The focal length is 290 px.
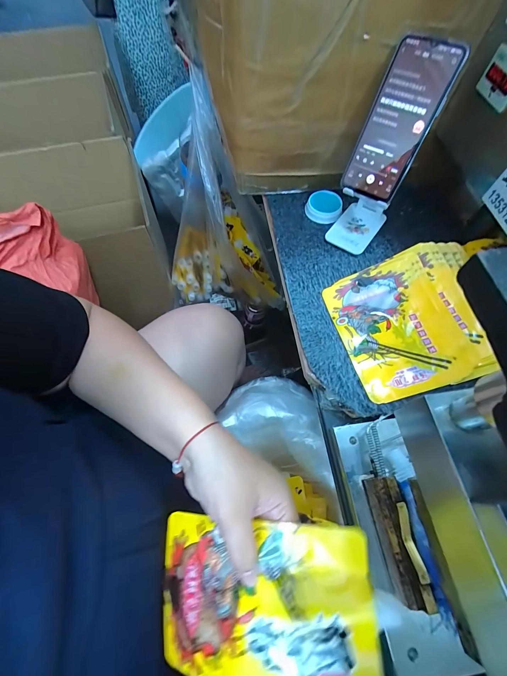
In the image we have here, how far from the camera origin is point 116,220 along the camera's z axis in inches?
36.99

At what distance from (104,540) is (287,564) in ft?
0.56

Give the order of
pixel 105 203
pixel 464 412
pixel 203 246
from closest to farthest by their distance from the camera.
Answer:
pixel 464 412, pixel 203 246, pixel 105 203

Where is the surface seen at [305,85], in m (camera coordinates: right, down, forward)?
(0.066, -0.316, 0.359)

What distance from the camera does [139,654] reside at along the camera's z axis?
26.1cm

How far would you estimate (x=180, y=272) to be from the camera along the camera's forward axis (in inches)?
31.31

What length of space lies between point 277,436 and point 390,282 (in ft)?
0.99

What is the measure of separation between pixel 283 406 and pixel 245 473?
0.24 m

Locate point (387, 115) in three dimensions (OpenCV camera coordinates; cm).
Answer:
(16.4, -27.2, 35.0)

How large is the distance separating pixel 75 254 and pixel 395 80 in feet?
1.70

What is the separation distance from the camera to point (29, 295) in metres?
0.29

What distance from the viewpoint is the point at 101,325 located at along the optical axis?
1.090 feet

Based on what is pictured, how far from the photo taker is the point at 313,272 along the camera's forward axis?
0.44 meters

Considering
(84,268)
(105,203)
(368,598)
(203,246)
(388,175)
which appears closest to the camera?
(368,598)

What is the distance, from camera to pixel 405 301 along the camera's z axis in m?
0.39

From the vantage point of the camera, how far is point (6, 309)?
273 millimetres

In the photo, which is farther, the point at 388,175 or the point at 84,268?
the point at 84,268

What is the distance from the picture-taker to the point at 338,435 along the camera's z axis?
1.112 feet

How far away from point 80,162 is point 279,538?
1.03 metres

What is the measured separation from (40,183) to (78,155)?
0.19m

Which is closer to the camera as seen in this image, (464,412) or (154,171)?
(464,412)

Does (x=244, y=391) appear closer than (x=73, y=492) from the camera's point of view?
No

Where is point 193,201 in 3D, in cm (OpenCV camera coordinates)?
(-14.9, -33.6, 70.6)
